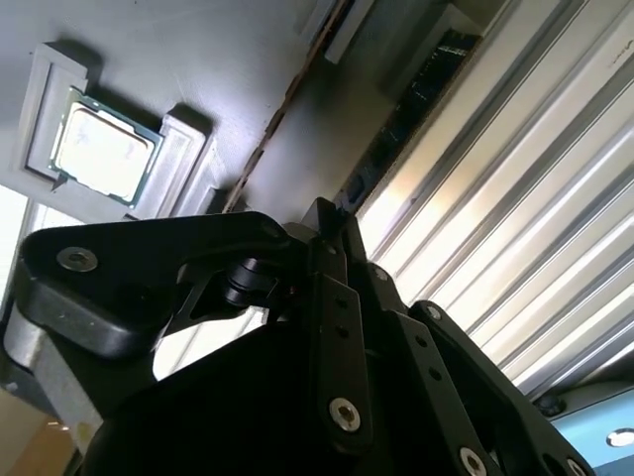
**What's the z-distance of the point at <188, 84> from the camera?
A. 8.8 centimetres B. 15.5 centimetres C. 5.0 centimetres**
B

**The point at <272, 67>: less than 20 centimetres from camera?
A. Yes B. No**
A

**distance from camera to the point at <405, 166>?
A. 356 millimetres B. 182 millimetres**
B

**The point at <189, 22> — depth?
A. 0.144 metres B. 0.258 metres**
A

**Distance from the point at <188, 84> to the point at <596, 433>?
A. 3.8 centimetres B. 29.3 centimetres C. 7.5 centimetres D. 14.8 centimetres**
B

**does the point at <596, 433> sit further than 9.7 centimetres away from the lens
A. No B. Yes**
B

